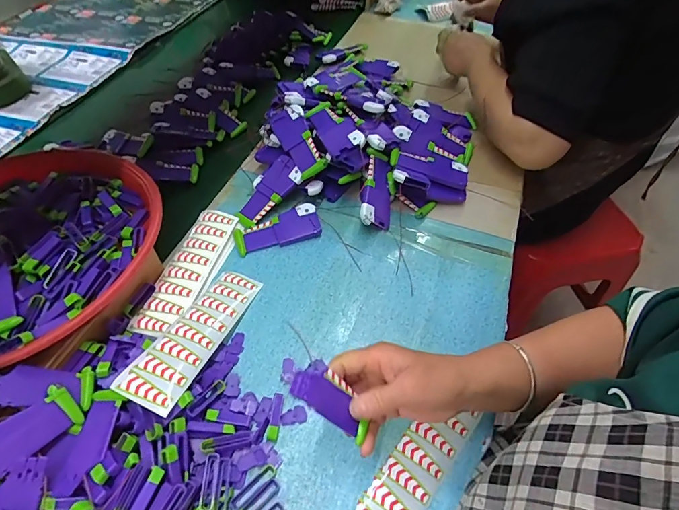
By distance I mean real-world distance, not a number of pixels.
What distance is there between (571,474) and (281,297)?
348mm

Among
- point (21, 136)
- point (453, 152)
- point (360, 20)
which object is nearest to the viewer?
point (453, 152)

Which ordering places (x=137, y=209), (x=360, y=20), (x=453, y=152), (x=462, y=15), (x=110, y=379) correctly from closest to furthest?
(x=110, y=379), (x=137, y=209), (x=453, y=152), (x=462, y=15), (x=360, y=20)

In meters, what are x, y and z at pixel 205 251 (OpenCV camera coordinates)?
(-0.176, -0.005, 0.525)

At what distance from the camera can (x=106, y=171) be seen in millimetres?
533

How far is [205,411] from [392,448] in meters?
0.191

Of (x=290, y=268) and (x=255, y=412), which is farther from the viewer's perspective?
(x=290, y=268)

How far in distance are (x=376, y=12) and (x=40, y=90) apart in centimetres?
78.9

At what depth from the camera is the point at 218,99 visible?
2.465 ft

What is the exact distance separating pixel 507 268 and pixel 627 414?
0.305m

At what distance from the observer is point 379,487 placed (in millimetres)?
368

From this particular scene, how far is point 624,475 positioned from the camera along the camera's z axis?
22.2 centimetres

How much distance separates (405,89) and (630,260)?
0.642 metres

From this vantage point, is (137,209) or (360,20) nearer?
(137,209)

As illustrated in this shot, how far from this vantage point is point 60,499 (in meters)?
0.331

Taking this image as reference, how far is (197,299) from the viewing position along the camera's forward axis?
478 millimetres

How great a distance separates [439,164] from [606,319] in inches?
12.29

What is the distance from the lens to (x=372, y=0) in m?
1.059

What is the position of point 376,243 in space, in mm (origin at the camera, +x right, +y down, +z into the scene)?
(51, -16, 558)

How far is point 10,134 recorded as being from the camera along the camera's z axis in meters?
0.714

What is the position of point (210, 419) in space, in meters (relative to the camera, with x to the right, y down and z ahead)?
(-0.129, 0.163, 0.397)

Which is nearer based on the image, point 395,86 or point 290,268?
point 290,268

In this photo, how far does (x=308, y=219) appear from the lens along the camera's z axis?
0.561 metres
